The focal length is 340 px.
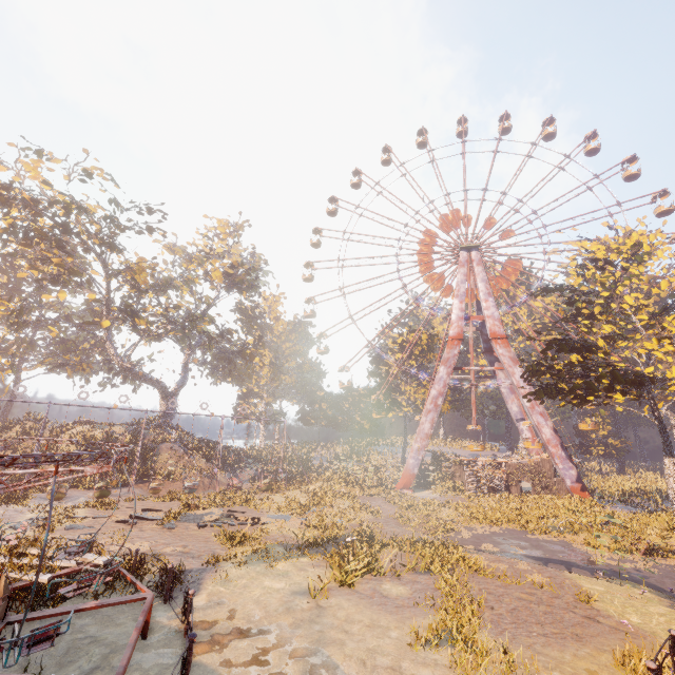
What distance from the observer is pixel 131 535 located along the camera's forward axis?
1454 centimetres

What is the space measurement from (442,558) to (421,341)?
36.5 m

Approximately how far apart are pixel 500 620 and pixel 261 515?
15.0 m

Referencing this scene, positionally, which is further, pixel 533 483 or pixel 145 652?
pixel 533 483

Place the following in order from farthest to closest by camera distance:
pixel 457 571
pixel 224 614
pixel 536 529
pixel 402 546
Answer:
pixel 536 529, pixel 402 546, pixel 457 571, pixel 224 614

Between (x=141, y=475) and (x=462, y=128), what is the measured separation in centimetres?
5847

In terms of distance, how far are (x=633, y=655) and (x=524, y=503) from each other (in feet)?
76.6

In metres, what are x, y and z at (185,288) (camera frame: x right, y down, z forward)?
(-15.47, -4.98, 34.25)

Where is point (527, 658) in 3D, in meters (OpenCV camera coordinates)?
(4.38, 7.39, 7.77)

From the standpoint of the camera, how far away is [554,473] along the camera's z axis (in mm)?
32531

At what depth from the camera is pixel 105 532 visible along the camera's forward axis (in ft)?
52.2

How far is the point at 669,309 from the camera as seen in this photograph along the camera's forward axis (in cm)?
2558

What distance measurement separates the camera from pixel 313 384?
3019 inches

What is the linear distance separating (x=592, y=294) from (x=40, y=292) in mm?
70193

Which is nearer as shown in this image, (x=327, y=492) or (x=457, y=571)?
(x=457, y=571)

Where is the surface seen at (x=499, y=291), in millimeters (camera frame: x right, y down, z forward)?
(19562, -5544, 40781)

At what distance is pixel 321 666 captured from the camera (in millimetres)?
7199

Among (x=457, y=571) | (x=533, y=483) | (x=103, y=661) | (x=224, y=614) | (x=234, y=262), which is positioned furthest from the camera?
(x=234, y=262)

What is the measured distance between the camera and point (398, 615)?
9297 millimetres

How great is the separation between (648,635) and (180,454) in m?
35.2

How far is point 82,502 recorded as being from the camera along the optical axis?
22.3 m

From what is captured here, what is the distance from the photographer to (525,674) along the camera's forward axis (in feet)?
23.6

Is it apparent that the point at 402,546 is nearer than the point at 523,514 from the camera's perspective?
Yes
